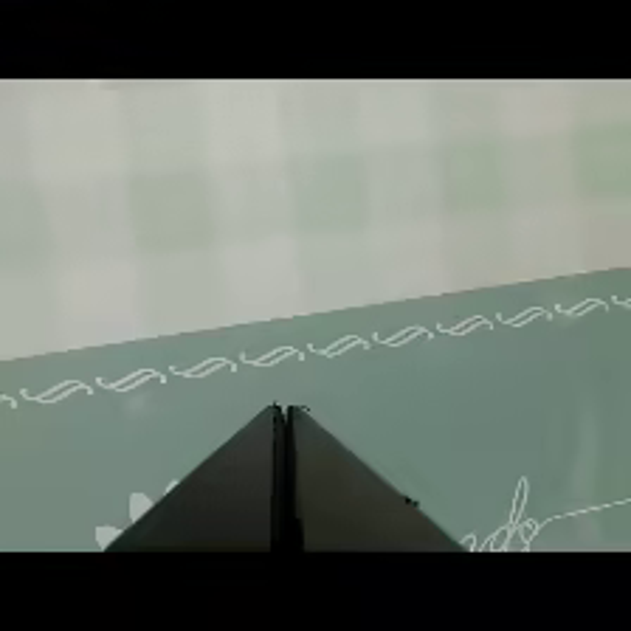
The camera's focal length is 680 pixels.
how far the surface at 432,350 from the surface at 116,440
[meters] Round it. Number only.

0.17

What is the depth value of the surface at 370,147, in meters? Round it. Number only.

0.34

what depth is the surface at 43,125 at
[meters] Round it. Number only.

0.31

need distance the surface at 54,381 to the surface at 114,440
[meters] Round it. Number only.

0.04

